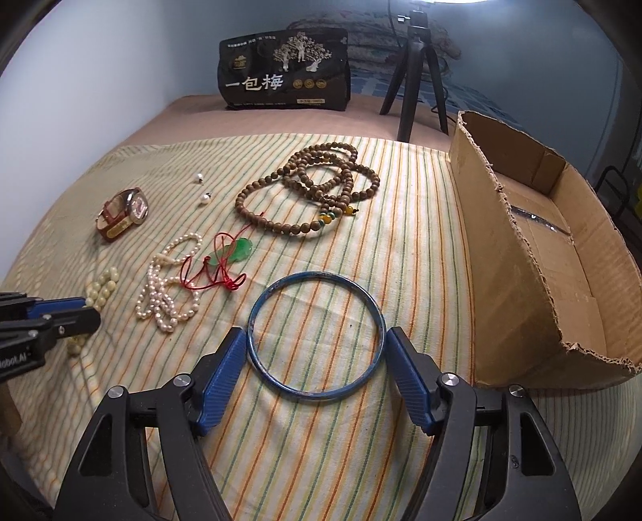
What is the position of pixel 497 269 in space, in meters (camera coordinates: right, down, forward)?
(0.085, 0.002, 0.093)

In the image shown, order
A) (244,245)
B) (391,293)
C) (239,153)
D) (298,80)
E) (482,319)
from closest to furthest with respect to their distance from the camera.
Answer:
(482,319)
(391,293)
(244,245)
(239,153)
(298,80)

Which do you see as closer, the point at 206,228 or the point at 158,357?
the point at 158,357

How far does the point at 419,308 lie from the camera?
0.416 ft

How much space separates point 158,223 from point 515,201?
0.337 m

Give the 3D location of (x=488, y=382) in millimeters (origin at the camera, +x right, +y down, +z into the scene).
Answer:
(80, 54, 85)

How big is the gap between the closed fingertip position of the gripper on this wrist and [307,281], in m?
0.031

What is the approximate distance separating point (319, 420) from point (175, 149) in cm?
34.4

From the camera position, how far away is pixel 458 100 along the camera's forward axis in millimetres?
578

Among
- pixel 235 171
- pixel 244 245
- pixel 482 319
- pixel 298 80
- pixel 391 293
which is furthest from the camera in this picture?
pixel 298 80

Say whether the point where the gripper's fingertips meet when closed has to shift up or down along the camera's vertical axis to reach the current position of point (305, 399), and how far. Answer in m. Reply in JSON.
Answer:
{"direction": "down", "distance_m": 0.024}

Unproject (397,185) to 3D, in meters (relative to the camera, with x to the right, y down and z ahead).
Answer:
(0.071, -0.071, 0.199)

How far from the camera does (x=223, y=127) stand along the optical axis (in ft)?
1.024

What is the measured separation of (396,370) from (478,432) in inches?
2.39

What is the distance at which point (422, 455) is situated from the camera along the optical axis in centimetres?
8.0

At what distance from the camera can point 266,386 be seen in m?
0.104

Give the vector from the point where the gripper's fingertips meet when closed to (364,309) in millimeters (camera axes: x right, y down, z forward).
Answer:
(24, -14, -1)

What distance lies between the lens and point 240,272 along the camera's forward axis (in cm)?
14.4

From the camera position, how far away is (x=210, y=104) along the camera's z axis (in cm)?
41.8

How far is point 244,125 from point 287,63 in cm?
13.7

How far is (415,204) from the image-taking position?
0.183 m

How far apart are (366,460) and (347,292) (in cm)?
8.8

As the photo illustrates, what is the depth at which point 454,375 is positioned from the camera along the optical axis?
7.1 cm

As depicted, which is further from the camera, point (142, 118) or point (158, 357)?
point (142, 118)

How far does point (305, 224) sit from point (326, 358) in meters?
0.085

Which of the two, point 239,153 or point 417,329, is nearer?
point 417,329

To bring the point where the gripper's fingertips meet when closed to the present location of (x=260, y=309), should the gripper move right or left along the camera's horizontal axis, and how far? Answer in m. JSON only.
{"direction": "left", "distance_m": 0.031}
